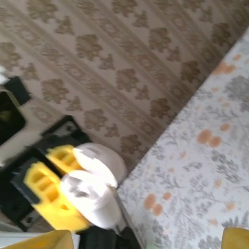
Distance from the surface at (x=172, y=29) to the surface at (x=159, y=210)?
approximately 0.483 m
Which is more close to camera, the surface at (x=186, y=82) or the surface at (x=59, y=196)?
the surface at (x=59, y=196)
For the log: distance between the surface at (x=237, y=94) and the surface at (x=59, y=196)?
approximately 0.538 m
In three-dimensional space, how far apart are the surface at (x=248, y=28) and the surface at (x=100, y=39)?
approximately 0.405 m
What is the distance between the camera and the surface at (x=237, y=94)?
approximately 0.616 m
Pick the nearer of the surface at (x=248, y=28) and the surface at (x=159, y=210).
the surface at (x=159, y=210)
